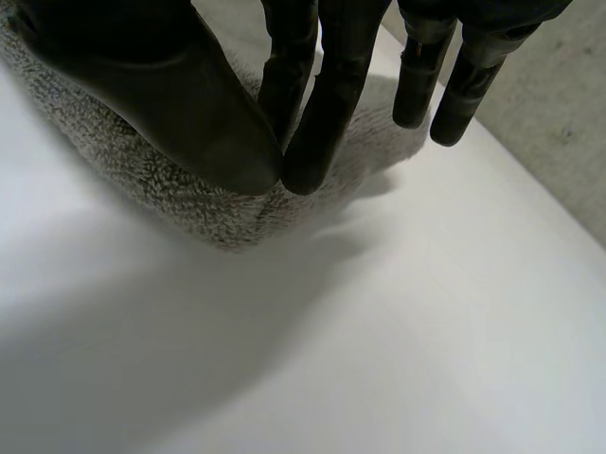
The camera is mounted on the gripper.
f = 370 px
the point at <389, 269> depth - 32.2 centimetres
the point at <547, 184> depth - 60.1 centimetres
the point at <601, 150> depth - 55.1 centimetres
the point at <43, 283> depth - 20.1 centimetres
